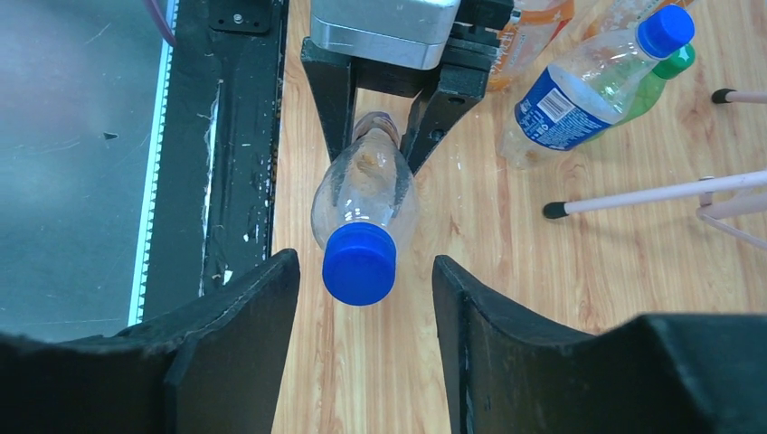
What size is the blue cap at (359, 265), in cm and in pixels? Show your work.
Real span ≈ 3.3 cm
Opposite edges: (359, 222), (359, 305)
Span in the image = 305 − 222 = 83 px
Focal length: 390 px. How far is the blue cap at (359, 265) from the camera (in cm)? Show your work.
Depth = focal length × real span ÷ span in the image = 390 × 3.3 ÷ 83 = 15.5 cm
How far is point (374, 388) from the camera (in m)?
0.40
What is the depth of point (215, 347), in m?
0.08
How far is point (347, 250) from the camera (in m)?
0.15
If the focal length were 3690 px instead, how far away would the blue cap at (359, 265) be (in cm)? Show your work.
Depth = focal length × real span ÷ span in the image = 3690 × 3.3 ÷ 83 = 146.7 cm
